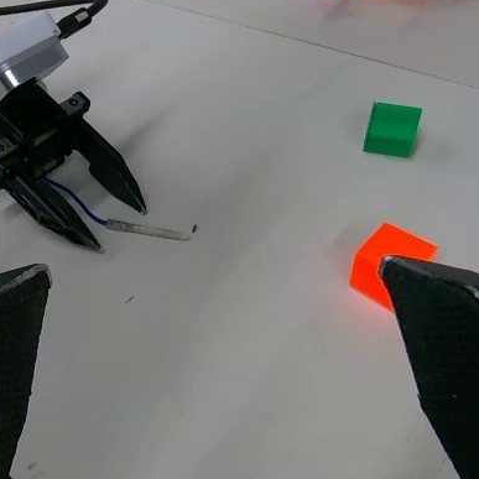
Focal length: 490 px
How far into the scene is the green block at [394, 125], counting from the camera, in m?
Depth: 0.314 m.

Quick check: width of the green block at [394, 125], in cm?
2.9 cm

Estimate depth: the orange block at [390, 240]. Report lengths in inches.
It's roughly 9.6 in from the lens.

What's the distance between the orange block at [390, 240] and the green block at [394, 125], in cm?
They're about 10.8 cm apart.

